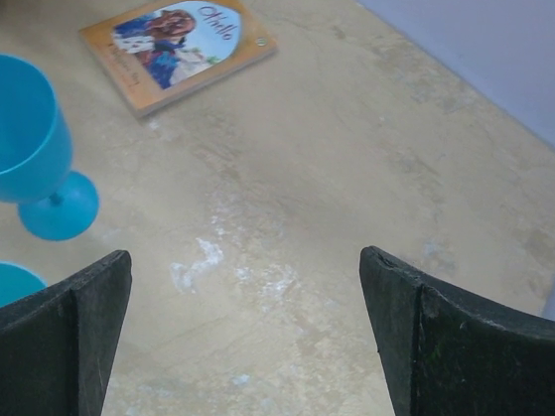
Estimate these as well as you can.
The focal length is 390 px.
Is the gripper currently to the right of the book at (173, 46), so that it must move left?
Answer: Yes
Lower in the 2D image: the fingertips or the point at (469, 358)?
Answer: The point at (469, 358)
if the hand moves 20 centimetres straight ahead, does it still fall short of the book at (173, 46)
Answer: Yes
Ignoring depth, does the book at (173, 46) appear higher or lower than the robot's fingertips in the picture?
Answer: Higher
